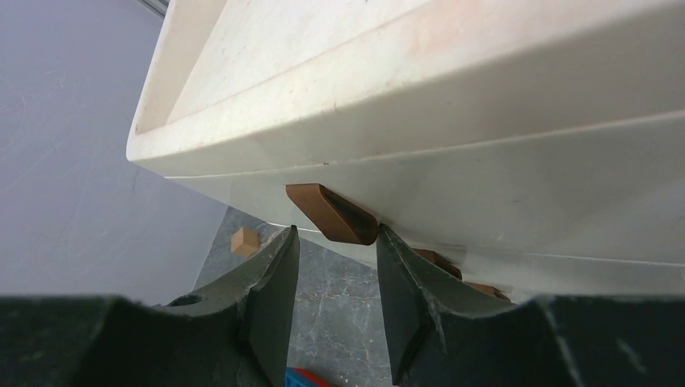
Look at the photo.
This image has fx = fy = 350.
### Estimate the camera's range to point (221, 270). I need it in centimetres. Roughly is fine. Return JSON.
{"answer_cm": 58}

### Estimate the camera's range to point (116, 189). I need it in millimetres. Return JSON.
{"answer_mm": 603}

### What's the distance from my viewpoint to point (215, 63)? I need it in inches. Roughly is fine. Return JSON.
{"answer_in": 7}

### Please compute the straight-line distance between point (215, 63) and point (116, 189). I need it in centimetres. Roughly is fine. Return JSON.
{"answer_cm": 53}

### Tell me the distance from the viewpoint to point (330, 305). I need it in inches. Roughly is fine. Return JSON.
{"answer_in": 15}

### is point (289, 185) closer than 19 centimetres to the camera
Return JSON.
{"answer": true}

